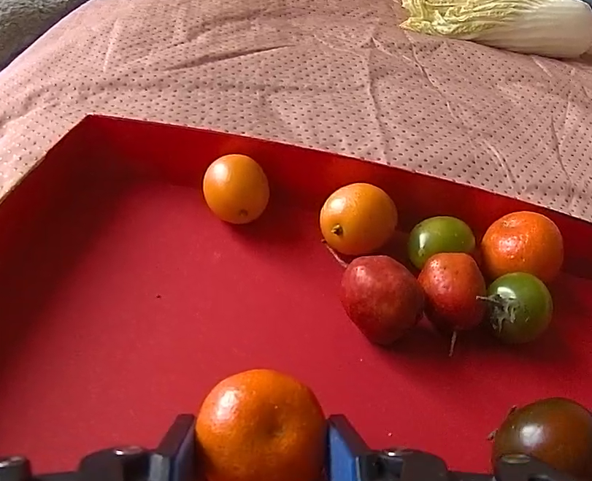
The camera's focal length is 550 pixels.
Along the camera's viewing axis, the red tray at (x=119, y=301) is twenty-one centimetres out.
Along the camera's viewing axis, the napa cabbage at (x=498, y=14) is forty-eight centimetres out.
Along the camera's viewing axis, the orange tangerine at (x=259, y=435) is thirteen centimetres out.
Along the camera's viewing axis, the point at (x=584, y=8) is forty-seven centimetres out.
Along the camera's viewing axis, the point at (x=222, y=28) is forty-four centimetres out.
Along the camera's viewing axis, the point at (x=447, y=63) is forty-five centimetres out.
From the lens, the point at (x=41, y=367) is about eighteen centimetres away.
